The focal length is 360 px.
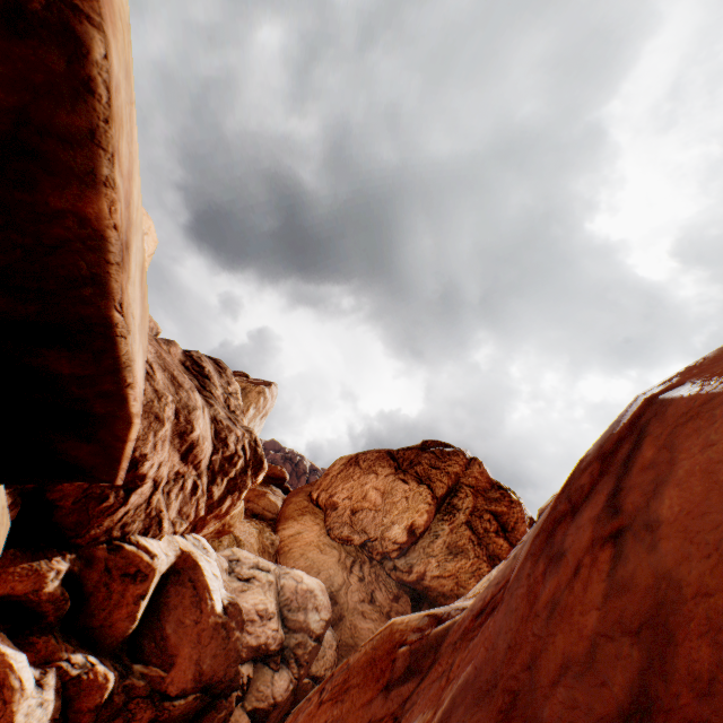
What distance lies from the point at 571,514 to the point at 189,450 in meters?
18.4

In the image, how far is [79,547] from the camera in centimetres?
1338

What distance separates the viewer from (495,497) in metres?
33.2

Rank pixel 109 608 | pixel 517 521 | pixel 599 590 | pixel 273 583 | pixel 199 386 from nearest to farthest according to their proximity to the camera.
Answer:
pixel 599 590
pixel 109 608
pixel 199 386
pixel 273 583
pixel 517 521

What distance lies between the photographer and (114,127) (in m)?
0.94

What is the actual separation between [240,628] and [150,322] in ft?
62.6

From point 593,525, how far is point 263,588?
28996 mm

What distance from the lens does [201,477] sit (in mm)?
19500

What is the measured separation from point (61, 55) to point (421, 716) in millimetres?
6236

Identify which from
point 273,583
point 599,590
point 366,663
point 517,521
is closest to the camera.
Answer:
point 599,590

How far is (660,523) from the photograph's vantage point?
7.29 feet

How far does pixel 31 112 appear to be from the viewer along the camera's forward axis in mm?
806

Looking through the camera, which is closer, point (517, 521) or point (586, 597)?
point (586, 597)

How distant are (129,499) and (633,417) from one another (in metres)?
17.1

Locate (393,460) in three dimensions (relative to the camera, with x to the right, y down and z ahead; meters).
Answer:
(3.47, 10.65, 38.94)

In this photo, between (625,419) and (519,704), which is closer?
(519,704)

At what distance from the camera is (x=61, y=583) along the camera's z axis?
40.5 feet

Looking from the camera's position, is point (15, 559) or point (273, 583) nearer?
point (15, 559)

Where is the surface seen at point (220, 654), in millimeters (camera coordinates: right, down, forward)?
(-5751, 11987, 14781)

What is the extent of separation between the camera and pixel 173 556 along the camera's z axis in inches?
635

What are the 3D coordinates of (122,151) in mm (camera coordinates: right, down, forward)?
(-708, -621, 1071)

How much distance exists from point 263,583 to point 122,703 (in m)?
14.8

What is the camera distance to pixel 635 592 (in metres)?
2.11
